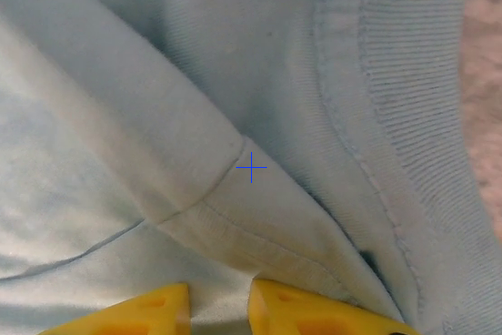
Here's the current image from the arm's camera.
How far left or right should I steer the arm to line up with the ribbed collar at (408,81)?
0.037 metres to the right

